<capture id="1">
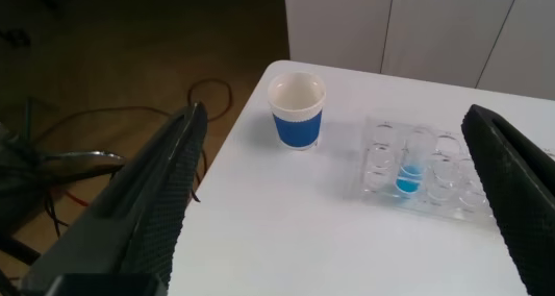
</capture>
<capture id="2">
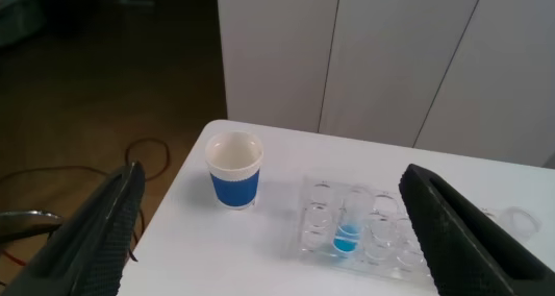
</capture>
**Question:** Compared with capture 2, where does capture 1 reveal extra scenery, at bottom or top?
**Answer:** Bottom.

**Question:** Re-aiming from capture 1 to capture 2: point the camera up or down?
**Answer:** Up.

